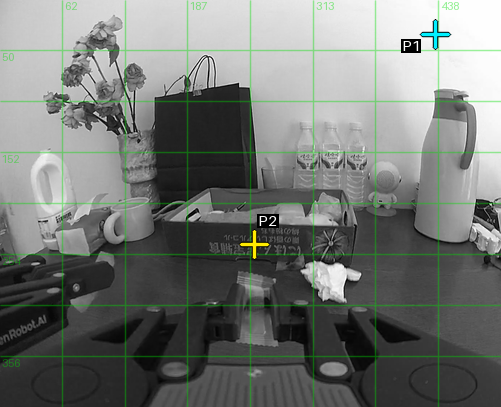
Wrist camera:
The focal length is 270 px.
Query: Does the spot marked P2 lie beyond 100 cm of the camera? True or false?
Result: False.
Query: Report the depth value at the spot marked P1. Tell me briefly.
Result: The distance from the camera to the spot marked P1 is 50.7 cm.
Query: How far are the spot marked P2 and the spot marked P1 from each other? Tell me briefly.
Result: Between the spot marked P2 and the spot marked P1, the distance is 75.2 cm.
